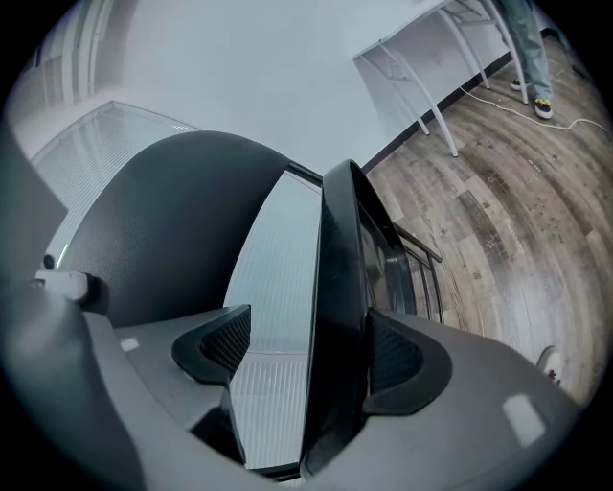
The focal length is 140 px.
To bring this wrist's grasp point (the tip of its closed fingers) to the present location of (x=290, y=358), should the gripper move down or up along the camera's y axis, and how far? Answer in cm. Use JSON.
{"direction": "down", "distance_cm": 44.9}

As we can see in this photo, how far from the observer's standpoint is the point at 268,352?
1.554 ft

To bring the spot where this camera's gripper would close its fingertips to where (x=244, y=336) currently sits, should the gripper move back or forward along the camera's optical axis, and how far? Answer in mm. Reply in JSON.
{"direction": "back", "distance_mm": 23}

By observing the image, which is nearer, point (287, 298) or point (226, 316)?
point (226, 316)

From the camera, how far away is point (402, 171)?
84.2 cm

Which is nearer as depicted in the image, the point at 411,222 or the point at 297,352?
the point at 297,352

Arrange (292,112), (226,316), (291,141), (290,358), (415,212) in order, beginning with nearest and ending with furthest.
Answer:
(226,316) < (290,358) < (415,212) < (292,112) < (291,141)

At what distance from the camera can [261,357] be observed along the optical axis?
1.492 feet

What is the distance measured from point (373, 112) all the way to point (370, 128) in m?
0.124

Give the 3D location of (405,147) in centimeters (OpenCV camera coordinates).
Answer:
(75.7, -71.6, 86.6)

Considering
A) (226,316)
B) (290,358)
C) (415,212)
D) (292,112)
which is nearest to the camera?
(226,316)

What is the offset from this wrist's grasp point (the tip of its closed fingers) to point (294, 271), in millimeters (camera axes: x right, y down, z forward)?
(-55, 100, 577)

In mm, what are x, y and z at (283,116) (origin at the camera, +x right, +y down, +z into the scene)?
(-175, -887, 838)

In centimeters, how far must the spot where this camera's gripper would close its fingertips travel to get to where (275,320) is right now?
53.3

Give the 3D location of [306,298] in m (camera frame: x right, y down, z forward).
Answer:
(-0.002, 0.281, 0.661)

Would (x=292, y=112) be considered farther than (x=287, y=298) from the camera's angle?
Yes

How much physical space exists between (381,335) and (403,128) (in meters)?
1.348

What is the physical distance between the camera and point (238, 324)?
7.7 cm

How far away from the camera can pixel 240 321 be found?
0.262ft

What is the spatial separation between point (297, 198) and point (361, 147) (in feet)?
2.239

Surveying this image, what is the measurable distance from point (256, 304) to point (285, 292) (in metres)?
0.143

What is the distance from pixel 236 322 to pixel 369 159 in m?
1.341

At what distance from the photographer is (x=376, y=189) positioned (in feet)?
3.294

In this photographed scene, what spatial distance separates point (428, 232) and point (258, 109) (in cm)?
131.5

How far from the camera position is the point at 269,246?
66.2cm

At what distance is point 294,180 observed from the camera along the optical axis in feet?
3.199

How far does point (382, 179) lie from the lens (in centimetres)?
98.5
